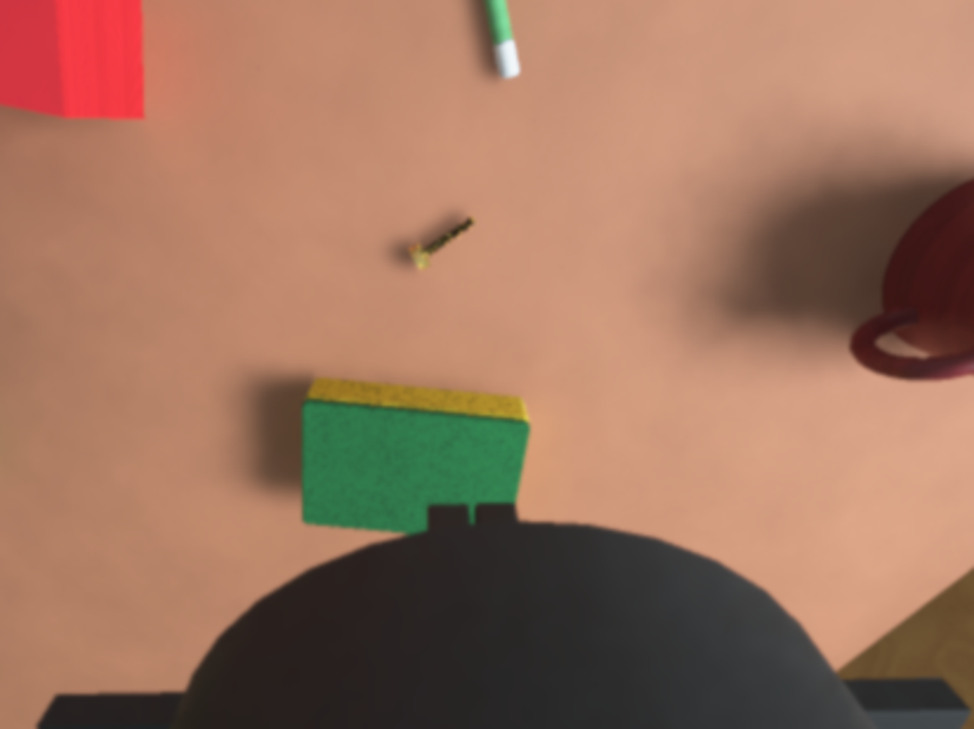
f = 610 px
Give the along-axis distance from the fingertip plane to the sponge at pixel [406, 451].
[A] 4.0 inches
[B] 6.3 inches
[B]
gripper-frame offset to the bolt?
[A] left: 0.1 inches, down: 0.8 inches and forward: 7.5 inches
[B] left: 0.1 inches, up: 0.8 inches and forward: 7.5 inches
[B]
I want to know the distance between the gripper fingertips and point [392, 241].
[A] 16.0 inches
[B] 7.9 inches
[B]
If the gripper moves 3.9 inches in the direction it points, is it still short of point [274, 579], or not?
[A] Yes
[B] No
[A]
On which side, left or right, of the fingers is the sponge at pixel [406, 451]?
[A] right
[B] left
[B]
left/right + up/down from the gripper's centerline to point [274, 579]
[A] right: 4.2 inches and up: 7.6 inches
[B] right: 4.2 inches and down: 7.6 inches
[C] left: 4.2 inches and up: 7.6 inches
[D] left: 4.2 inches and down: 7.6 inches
[D]
